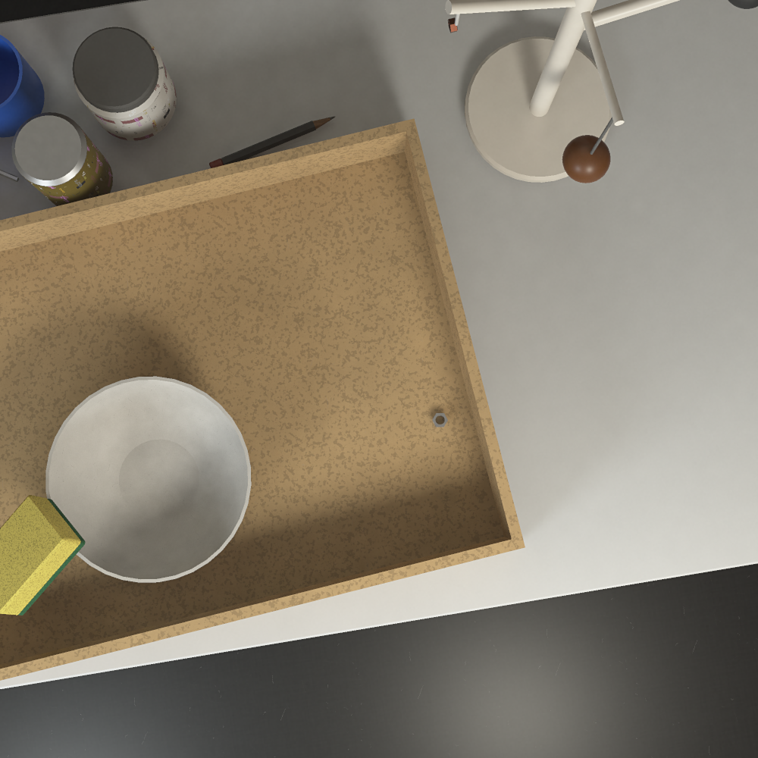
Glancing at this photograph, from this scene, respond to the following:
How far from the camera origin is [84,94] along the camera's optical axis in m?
1.179

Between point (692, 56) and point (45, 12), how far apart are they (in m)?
0.756

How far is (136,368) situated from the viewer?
4.125ft

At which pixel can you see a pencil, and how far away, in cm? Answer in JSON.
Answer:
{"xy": [270, 142], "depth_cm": 127.0}

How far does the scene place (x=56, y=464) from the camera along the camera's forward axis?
3.930 ft

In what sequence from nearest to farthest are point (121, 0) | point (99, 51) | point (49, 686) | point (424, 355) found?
point (99, 51)
point (424, 355)
point (121, 0)
point (49, 686)

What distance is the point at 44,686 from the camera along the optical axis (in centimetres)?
182.7

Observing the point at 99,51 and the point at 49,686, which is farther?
the point at 49,686

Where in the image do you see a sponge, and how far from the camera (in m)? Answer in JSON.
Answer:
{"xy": [33, 552], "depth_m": 1.141}

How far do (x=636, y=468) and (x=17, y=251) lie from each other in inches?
24.61

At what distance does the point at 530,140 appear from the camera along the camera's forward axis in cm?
126.5

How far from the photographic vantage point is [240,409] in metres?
1.254

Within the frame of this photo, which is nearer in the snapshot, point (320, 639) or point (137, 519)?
point (137, 519)

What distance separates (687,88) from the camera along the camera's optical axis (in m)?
1.284

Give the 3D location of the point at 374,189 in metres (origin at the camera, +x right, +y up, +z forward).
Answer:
(-0.004, 0.182, 1.272)

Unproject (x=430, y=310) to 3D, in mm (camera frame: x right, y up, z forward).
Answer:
(49, 65, 1262)

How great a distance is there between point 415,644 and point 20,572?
80.4 cm

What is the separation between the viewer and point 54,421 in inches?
49.33

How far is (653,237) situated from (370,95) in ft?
1.002
